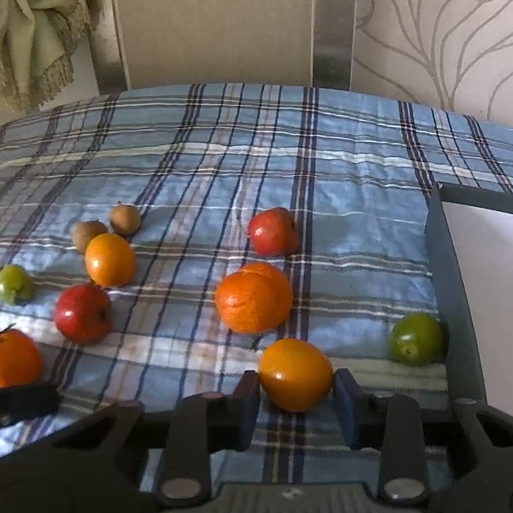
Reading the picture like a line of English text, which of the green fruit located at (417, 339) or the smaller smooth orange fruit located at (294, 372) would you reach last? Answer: the green fruit
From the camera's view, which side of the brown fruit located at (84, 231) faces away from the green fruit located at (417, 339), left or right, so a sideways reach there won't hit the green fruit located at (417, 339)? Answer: left
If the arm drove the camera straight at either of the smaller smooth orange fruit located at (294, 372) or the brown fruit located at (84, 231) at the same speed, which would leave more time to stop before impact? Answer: the brown fruit
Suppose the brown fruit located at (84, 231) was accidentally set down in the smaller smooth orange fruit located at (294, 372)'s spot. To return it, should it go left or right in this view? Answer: left
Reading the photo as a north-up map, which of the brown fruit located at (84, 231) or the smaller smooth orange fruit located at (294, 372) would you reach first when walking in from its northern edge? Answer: the brown fruit
